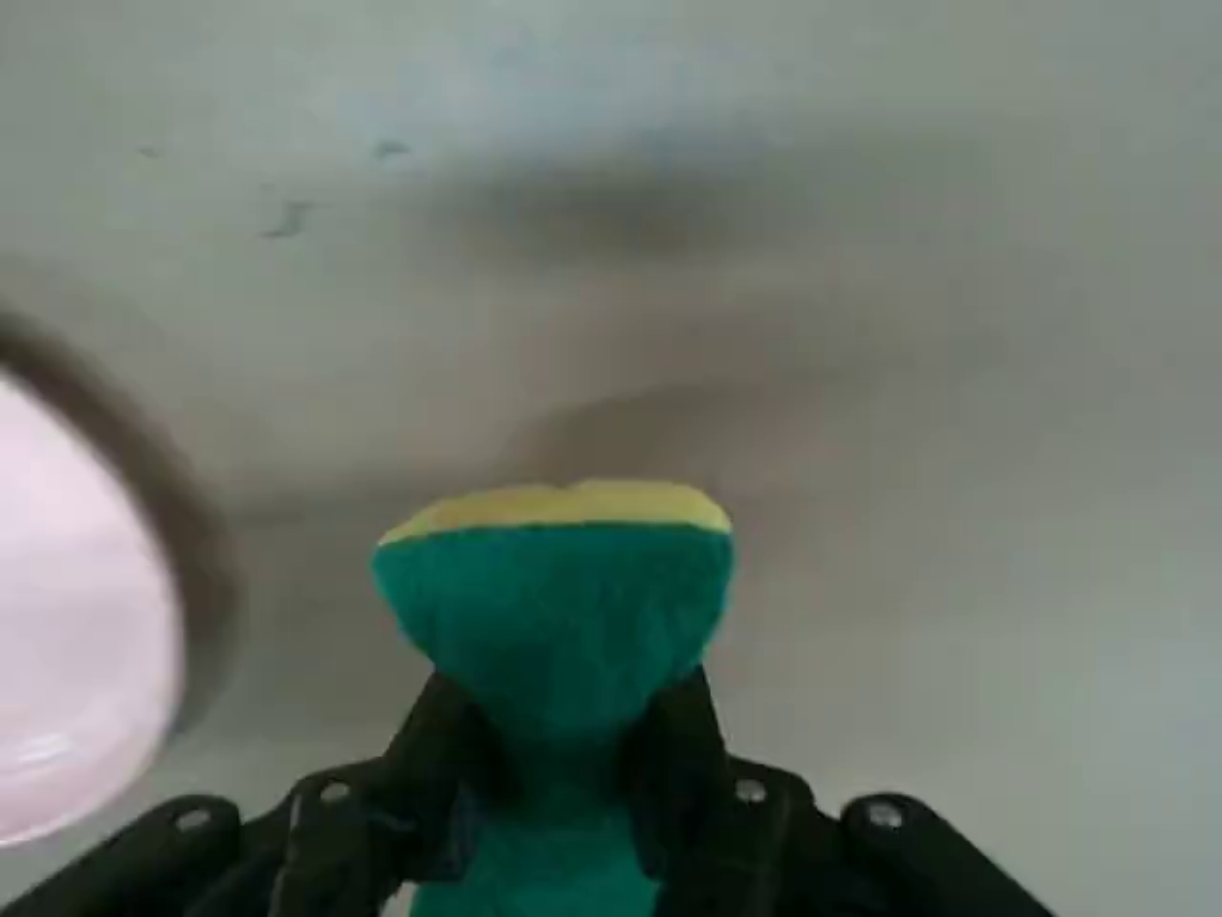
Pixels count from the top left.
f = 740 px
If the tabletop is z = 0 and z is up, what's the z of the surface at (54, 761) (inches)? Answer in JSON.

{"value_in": 0.6}

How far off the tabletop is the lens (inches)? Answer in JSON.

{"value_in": 8.5}

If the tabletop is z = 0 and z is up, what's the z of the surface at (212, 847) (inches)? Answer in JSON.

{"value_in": 5.8}

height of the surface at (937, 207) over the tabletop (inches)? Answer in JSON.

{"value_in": 0.0}

